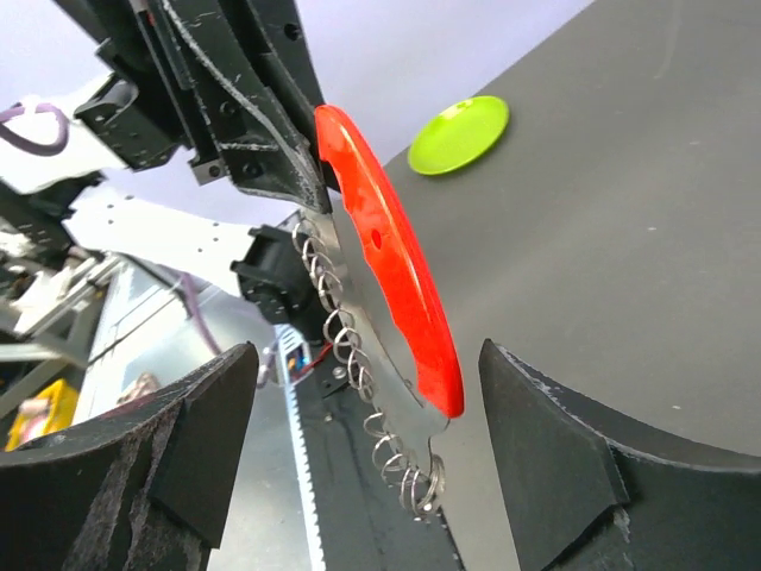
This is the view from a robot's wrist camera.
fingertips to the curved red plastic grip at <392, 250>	3.4 centimeters
